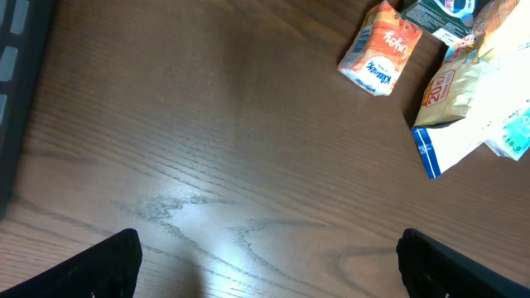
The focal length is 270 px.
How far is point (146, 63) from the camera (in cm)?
25.1
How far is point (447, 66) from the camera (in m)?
0.267
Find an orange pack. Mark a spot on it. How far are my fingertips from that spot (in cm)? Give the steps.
Where the fingertips would meet: pixel (263, 244), depth: about 9.5 cm
Orange pack: pixel (376, 58), depth: about 24.5 cm
Ahead = object depth - fingertip depth = 24.5 - 9.5 = 15.0 cm
Right of the fingertips: about 10.2 cm
Down from the fingertips: about -11.8 cm
Straight-line distance = sqrt(ahead^2 + right^2 + down^2) = sqrt(15.0^2 + 10.2^2 + (-11.8)^2) = 21.6 cm
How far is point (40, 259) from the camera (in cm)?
26.3
